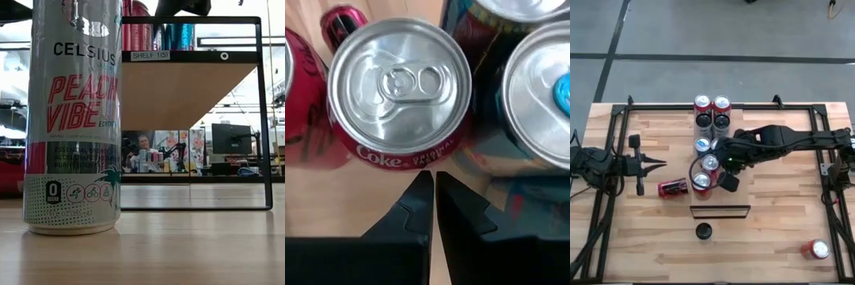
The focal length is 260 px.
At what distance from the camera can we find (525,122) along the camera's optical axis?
0.279ft

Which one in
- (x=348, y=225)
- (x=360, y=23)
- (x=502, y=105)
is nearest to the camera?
(x=502, y=105)

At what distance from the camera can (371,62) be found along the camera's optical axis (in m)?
0.096

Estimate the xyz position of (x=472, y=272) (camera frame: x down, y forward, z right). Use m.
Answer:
(0.031, 0.063, 0.011)

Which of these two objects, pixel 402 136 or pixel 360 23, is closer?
pixel 402 136

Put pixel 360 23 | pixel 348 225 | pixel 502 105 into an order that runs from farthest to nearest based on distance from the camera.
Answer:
pixel 360 23 → pixel 348 225 → pixel 502 105

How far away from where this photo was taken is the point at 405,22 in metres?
0.097

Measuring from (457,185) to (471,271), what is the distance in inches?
1.22

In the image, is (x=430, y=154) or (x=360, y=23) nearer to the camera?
(x=430, y=154)

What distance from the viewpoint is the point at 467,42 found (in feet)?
0.365

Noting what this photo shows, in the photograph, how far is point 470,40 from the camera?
110mm

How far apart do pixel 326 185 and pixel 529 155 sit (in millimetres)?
171

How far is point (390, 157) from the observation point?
0.313 ft

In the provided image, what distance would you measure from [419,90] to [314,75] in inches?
1.83

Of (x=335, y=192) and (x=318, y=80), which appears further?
(x=335, y=192)

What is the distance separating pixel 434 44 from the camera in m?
0.098

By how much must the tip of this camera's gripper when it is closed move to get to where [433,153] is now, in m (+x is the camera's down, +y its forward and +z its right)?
(-0.014, -0.011, -0.002)

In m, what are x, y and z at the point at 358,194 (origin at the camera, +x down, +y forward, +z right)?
(0.043, 0.208, -0.057)

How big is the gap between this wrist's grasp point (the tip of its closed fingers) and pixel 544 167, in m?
0.042

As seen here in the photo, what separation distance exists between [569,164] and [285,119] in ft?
0.338

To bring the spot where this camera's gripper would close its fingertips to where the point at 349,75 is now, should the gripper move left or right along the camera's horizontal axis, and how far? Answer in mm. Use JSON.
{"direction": "left", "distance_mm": 34}

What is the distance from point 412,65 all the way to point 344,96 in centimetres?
2.7

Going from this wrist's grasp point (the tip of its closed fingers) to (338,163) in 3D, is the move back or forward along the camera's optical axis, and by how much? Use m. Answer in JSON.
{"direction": "forward", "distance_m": 0.076}

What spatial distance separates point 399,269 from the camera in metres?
0.034

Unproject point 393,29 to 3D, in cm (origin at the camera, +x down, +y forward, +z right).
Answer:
(-4.3, 9.7, -1.3)

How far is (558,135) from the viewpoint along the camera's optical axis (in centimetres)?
8.5
